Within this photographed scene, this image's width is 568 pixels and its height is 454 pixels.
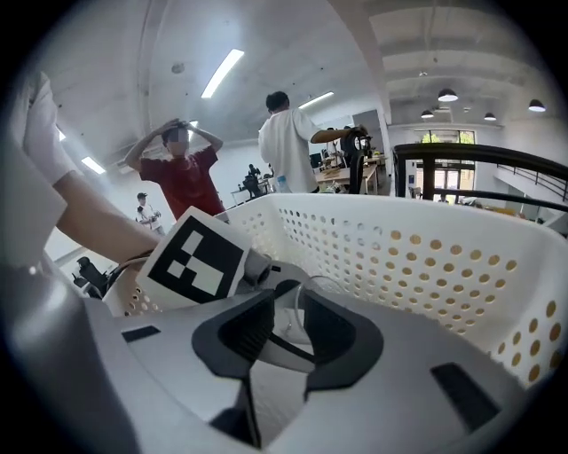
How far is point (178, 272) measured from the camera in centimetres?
6.8

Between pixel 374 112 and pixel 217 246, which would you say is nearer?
pixel 217 246

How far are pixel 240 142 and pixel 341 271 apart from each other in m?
6.171

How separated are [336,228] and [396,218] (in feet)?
0.210

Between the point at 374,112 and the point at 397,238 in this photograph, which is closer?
the point at 397,238

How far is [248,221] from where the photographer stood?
0.759ft

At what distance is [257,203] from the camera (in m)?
0.234

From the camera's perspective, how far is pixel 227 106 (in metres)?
3.166

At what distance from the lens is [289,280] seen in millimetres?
152

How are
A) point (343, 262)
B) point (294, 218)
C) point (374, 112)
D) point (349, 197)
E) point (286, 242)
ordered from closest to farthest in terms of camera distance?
point (349, 197)
point (343, 262)
point (294, 218)
point (286, 242)
point (374, 112)

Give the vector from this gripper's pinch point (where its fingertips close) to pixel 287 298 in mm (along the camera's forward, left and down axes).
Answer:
(38, -7, 33)

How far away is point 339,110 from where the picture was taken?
352.8 centimetres

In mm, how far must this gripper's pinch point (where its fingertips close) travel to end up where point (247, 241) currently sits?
49

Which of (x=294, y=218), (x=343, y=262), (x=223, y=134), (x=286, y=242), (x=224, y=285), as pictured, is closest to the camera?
(x=224, y=285)

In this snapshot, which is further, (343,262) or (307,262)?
(307,262)

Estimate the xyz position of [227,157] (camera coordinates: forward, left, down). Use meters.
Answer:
(4.649, 2.344, -2.649)

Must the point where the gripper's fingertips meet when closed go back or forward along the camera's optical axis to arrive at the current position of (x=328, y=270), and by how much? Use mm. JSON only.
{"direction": "forward", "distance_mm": 78}

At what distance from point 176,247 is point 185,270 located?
0.053ft

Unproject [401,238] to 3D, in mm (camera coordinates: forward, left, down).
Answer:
(89, -92, 11)

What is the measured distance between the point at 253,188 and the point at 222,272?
404.3 cm

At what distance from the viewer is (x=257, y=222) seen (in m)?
0.240

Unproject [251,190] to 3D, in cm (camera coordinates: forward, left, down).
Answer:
(386.9, 108.3, -105.0)

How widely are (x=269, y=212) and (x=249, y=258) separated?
0.145 metres

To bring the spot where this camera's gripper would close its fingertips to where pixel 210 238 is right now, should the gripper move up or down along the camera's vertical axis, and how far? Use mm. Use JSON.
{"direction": "up", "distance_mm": 43}

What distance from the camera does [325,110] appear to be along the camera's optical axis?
12.215 ft

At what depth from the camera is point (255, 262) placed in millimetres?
111

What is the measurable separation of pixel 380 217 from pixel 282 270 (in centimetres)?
11.7
